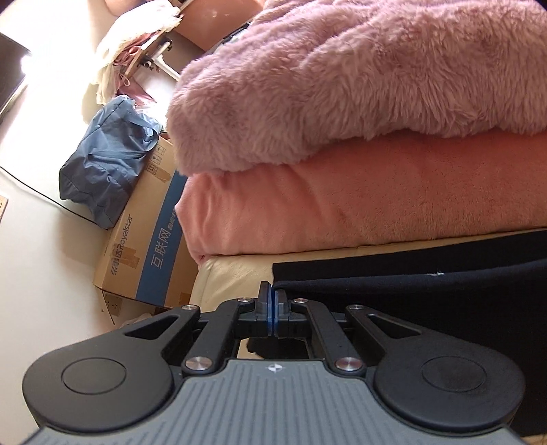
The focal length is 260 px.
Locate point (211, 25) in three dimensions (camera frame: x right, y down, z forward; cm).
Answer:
(-37.4, -119.9, 111.4)

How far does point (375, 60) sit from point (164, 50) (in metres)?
1.296

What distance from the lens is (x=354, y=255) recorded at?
0.213 meters

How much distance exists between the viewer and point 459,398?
3.7 cm

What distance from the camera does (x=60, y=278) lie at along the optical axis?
723 mm

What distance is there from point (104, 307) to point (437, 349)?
0.988m

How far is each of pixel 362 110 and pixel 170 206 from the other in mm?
868

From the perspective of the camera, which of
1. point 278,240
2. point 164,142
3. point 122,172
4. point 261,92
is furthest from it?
point 164,142

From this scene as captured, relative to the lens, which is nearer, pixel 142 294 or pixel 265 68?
pixel 265 68

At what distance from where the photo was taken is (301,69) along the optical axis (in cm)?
17.5

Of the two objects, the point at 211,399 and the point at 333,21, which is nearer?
the point at 211,399

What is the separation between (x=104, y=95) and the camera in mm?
802

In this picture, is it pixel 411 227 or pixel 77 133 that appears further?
pixel 77 133

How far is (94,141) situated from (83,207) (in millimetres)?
296

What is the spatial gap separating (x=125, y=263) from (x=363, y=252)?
80.3 centimetres

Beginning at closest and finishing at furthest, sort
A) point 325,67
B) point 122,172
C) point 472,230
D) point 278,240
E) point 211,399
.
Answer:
point 211,399
point 472,230
point 325,67
point 278,240
point 122,172

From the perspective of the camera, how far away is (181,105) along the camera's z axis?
243 mm

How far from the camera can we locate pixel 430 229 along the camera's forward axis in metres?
0.166

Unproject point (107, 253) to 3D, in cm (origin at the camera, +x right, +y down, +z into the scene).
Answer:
(-58.0, 8.4, 74.1)

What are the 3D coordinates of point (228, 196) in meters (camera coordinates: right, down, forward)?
(-0.057, -0.039, 0.309)

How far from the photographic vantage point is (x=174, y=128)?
257 mm

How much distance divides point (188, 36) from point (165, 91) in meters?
0.485

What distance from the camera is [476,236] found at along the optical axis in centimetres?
14.6
